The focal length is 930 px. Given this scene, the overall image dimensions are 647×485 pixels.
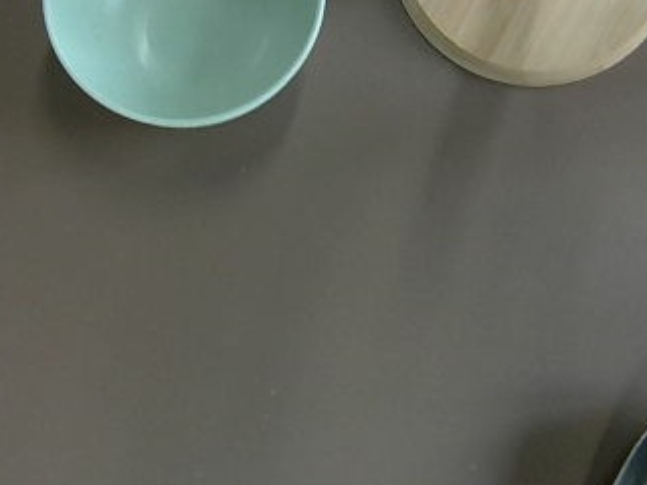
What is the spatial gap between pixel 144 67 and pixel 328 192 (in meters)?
0.115

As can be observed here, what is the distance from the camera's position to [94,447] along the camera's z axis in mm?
469

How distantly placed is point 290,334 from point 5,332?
145mm

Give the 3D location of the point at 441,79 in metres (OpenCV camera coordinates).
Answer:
(0.063, -0.086, 0.492)

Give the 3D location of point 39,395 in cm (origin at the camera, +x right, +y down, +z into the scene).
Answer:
(-14.3, 7.7, 47.2)

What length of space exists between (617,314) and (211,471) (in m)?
0.218

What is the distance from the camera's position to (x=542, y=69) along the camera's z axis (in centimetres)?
48.4

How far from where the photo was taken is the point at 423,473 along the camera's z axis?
0.467 m

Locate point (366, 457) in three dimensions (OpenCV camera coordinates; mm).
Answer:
(21, 106, 468)

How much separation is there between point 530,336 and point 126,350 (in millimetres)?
204

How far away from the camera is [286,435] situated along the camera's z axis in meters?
0.470

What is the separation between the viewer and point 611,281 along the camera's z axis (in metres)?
0.479

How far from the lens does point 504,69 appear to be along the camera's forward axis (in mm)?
484

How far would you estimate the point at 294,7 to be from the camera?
0.458 m

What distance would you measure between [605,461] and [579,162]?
0.151 meters

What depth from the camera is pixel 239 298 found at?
47.8 cm

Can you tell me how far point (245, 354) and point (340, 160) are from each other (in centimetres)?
11.1

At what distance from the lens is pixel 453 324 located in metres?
0.476
